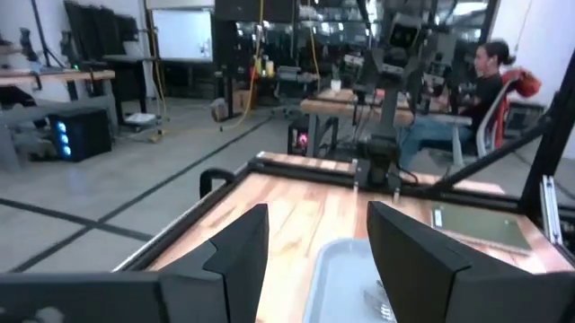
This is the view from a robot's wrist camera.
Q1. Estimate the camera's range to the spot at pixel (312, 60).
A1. 4640 mm

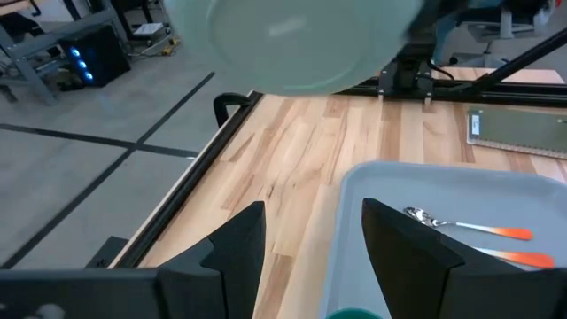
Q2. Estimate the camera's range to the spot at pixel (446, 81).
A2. 703 mm

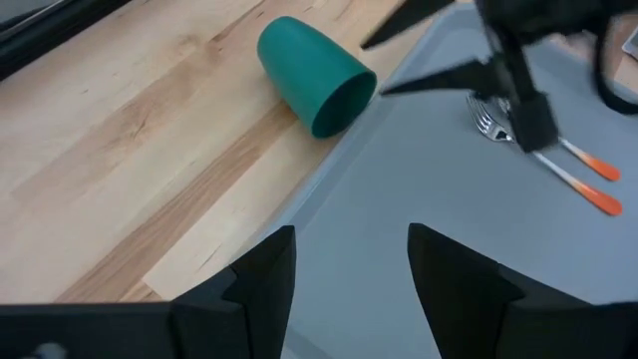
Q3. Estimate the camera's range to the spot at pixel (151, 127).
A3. 305 mm

